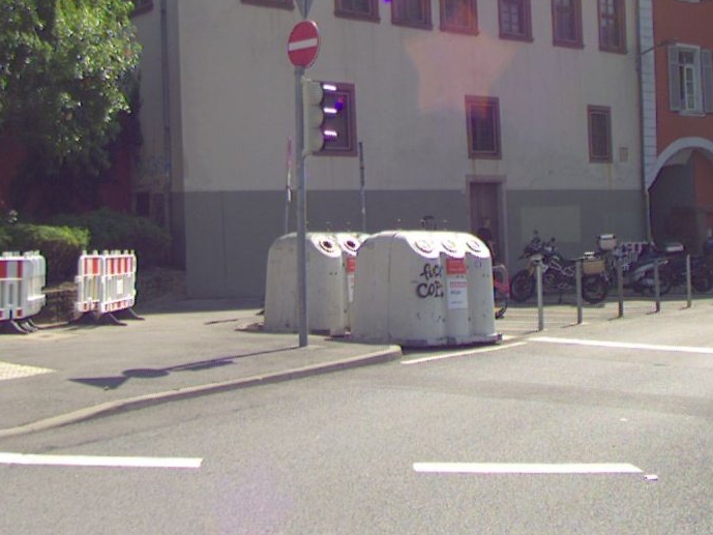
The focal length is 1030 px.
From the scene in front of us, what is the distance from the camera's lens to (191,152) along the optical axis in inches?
865

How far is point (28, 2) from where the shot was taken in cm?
1620

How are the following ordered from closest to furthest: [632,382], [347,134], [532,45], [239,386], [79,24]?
[239,386]
[632,382]
[79,24]
[347,134]
[532,45]

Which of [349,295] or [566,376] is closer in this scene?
[566,376]

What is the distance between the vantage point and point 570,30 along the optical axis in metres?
31.5

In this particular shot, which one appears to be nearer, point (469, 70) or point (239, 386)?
point (239, 386)

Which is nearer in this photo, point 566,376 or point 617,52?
point 566,376

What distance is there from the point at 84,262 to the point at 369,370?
5.99 m

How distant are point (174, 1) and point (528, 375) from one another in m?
13.8

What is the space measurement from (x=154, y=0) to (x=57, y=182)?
176 inches

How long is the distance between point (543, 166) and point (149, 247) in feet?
45.2

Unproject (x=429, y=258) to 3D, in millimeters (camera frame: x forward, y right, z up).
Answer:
(13764, 955, 120)

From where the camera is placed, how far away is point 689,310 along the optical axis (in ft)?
66.5

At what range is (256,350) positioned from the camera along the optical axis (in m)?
12.0

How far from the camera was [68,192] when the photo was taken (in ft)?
73.8

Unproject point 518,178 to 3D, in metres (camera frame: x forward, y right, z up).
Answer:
(29.44, 4.55, 2.44)

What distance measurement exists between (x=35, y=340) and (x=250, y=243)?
33.6 ft

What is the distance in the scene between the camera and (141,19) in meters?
22.9

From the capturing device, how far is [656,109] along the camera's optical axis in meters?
34.1

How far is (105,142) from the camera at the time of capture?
18.7 m

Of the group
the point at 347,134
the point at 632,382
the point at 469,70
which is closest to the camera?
the point at 632,382

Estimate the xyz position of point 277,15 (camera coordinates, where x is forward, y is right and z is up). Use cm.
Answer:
(2348, -184, 564)

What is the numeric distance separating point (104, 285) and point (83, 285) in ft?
1.42
